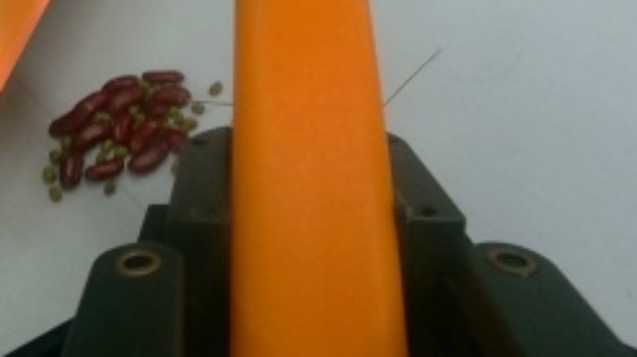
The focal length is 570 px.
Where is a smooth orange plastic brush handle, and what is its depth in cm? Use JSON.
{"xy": [319, 353], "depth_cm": 6.9}
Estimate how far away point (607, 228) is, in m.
0.207
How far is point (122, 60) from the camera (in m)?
0.240
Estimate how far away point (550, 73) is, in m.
0.251
